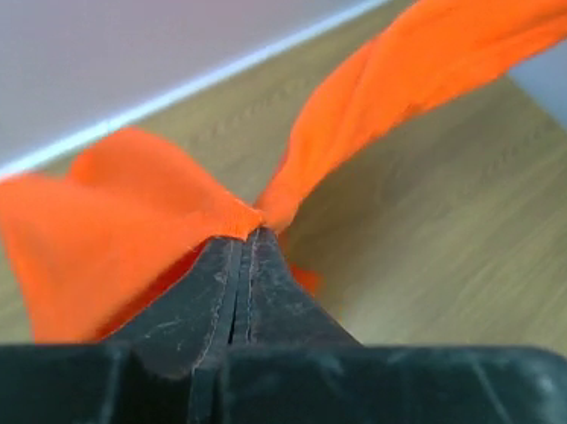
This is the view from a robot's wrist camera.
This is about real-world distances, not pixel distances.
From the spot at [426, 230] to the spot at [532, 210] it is 15 cm.
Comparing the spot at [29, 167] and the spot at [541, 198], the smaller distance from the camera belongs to the spot at [29, 167].
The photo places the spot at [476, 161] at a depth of 77 cm.
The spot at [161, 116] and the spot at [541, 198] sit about 49 cm from each other.
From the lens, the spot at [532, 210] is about 75 cm away.
